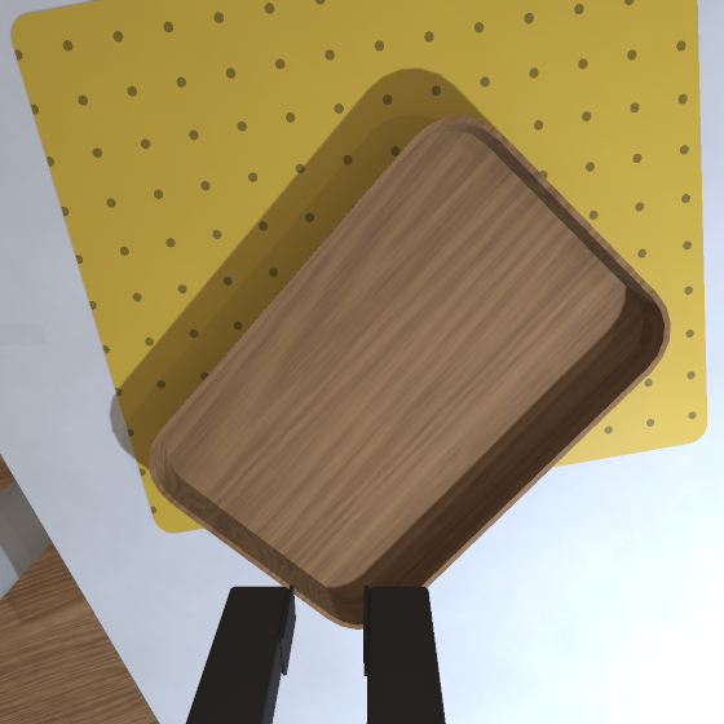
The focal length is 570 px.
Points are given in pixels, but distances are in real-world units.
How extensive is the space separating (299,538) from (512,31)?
271 millimetres

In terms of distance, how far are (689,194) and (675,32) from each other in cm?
7.2

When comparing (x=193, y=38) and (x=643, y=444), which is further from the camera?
(x=643, y=444)

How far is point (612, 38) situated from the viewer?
260mm

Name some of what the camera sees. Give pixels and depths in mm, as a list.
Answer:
- tray (411, 375): 293 mm

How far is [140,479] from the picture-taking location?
1.004ft

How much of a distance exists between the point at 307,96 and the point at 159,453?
18.5cm

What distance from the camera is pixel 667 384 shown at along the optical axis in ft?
0.990

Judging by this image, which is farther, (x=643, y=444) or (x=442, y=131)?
(x=643, y=444)

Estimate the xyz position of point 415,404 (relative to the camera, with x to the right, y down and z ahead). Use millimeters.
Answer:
(28, 22, 297)

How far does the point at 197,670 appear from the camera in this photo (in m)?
0.337

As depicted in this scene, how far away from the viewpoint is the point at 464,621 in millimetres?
335

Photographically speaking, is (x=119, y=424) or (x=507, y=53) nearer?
(x=507, y=53)

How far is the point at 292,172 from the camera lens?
0.884 ft

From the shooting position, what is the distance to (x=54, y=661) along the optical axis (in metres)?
1.378

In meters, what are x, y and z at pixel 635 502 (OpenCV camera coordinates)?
(0.152, 0.078, 0.319)

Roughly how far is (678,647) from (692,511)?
90 millimetres

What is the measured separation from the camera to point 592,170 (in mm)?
274
